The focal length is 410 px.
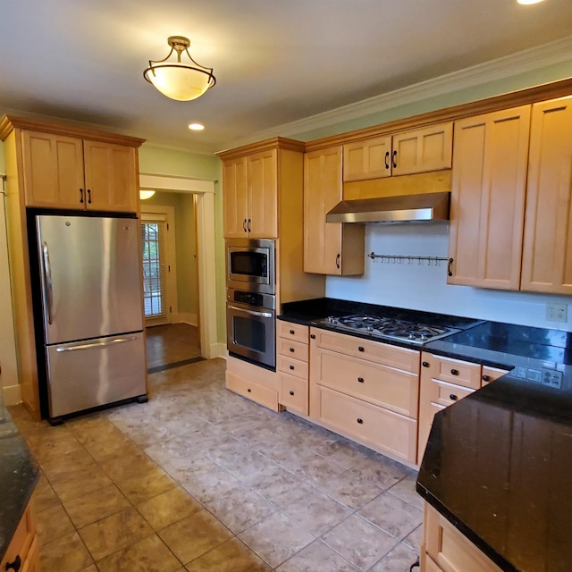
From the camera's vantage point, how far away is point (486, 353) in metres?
2.27

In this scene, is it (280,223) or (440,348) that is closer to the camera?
(440,348)

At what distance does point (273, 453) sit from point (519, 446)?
1986mm

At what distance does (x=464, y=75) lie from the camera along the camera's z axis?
2.75 metres

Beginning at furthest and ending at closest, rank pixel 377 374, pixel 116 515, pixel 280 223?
pixel 280 223, pixel 377 374, pixel 116 515

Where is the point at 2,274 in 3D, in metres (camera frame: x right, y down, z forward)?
(-2.51, -0.10, 3.64)

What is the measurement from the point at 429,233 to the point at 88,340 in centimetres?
289

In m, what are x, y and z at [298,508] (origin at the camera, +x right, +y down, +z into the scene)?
(0.07, 1.26, 2.33)

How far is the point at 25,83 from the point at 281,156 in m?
1.89

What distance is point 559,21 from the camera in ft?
6.95

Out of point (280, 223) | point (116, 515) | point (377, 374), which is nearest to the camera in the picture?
point (116, 515)

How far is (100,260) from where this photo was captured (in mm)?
3443

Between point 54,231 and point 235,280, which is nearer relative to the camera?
point 54,231

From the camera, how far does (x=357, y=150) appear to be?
3092 mm

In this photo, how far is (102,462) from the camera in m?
2.82

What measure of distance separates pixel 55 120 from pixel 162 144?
1.06 meters

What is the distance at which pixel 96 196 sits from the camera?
3.44 m

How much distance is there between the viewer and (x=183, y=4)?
6.35 feet

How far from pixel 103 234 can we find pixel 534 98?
3.17 meters

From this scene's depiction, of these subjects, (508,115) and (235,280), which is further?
(235,280)

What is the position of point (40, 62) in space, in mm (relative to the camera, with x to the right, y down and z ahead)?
(-1520, -1387, 2549)

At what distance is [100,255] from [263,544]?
8.29 feet

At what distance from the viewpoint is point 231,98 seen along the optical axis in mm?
3221
